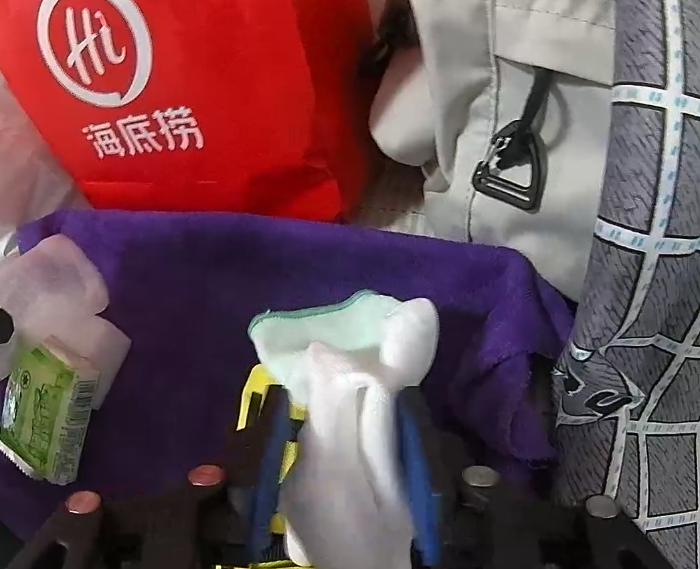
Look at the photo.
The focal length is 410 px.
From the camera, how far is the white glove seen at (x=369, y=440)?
About 10.0 cm from the camera.

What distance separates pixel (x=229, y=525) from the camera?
The depth is 6.3 cm.

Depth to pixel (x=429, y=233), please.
Approximately 24.7 cm.

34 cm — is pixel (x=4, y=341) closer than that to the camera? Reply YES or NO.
YES

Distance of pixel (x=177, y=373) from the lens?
It's roughly 20.8 cm from the lens.

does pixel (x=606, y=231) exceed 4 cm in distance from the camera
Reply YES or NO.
YES

